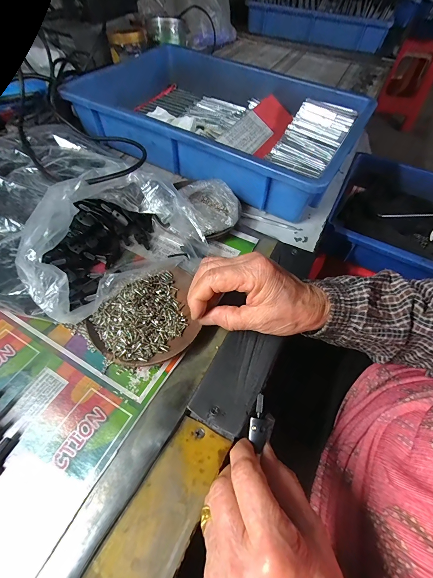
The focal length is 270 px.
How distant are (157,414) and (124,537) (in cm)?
7.9

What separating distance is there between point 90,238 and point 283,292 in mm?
234

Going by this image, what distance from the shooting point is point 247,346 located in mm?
267

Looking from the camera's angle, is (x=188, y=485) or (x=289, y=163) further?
(x=289, y=163)

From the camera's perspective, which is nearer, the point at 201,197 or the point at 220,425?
the point at 220,425

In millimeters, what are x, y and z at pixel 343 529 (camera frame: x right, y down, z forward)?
(116, 219, 250)

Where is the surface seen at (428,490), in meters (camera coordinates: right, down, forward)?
(0.151, 0.143, 0.195)

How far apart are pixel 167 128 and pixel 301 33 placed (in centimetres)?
84.5

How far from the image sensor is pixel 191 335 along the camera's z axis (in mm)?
264

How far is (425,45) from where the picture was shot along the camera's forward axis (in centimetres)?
171.6

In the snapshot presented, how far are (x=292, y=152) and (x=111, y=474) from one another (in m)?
0.48

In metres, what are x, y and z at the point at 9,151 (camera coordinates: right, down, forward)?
(-0.258, -0.172, 0.341)

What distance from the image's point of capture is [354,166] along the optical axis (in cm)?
62.8

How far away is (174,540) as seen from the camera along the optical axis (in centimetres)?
18.7

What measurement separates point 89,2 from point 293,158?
0.50 metres

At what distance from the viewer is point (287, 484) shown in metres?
0.18

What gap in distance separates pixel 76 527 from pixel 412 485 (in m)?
0.24

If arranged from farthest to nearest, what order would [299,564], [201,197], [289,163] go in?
1. [289,163]
2. [201,197]
3. [299,564]

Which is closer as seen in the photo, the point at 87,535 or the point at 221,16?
the point at 87,535

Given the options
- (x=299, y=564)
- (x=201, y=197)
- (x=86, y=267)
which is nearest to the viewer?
(x=299, y=564)

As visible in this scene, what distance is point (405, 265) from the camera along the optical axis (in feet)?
1.49

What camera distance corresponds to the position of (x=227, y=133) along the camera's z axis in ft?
1.41

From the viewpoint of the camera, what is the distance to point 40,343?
0.27 meters
